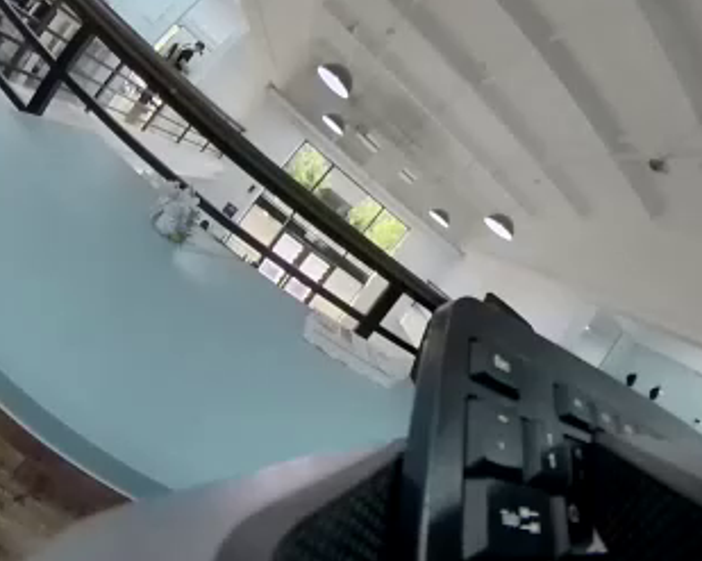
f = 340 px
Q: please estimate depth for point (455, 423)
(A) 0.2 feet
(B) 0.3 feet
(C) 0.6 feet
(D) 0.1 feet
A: (B)
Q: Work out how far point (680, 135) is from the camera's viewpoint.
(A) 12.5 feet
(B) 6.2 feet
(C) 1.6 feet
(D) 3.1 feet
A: (B)
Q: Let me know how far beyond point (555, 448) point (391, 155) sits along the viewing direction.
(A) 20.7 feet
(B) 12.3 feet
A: (A)
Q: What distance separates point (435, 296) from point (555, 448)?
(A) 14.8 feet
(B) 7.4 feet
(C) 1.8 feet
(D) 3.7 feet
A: (D)
